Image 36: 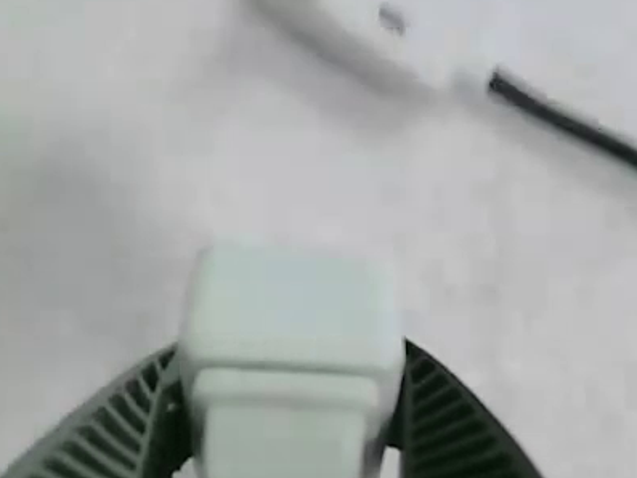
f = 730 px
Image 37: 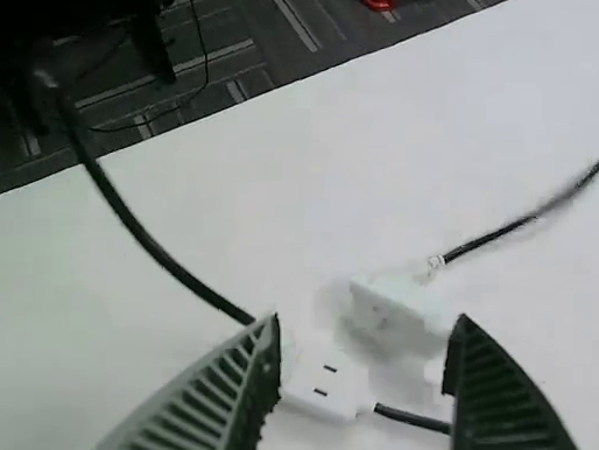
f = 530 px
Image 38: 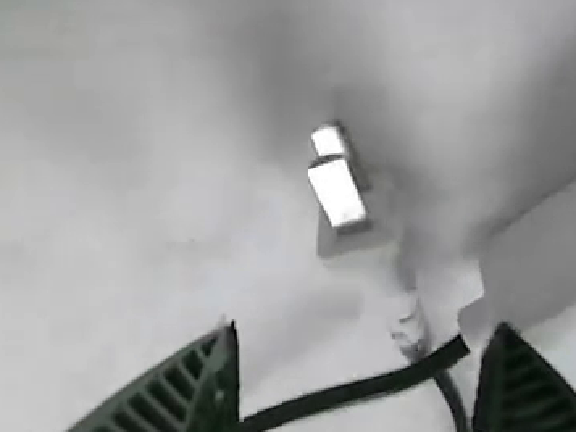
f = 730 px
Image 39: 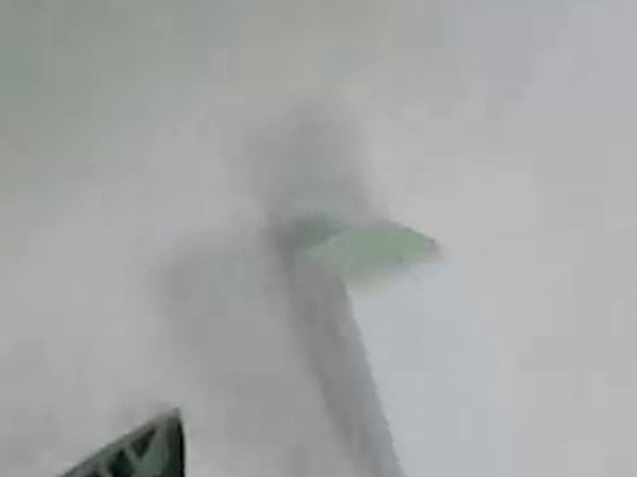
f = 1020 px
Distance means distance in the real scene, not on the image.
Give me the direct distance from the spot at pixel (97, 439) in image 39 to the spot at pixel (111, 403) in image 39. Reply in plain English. I'd say 0.006 m.
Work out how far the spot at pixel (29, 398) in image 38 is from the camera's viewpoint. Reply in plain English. 0.178 m, roughly.
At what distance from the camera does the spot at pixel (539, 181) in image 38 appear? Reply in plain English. Its depth is about 0.137 m.
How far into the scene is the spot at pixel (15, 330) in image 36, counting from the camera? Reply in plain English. I'd say 0.155 m.
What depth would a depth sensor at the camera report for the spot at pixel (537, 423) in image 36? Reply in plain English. Looks like 0.175 m.
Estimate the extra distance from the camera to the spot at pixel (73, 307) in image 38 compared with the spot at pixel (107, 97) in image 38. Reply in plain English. 0.025 m more distance.
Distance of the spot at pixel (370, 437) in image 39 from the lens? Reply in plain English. About 0.167 m.
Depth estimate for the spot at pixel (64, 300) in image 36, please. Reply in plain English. 0.155 m.
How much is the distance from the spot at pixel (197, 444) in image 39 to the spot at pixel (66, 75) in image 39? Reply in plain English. About 0.064 m apart.
